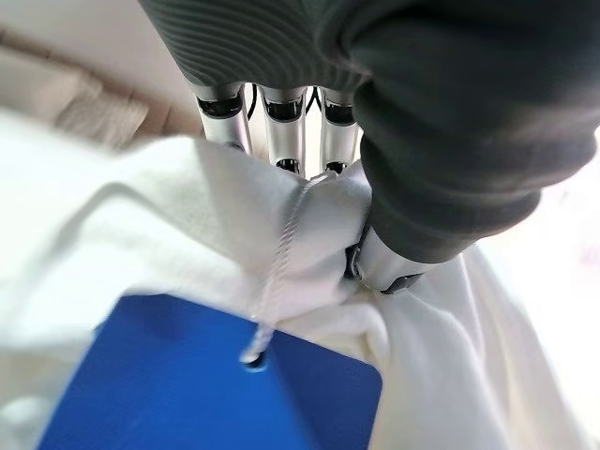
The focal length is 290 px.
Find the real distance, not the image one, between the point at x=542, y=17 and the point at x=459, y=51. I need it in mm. About 24 mm.
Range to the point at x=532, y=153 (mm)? Depth: 122 mm.
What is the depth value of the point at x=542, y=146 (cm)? Around 12.1 cm.
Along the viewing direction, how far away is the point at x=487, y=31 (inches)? Maybe 3.6 in.
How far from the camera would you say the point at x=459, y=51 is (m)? It's 0.095 m away.
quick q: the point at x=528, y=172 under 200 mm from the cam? yes
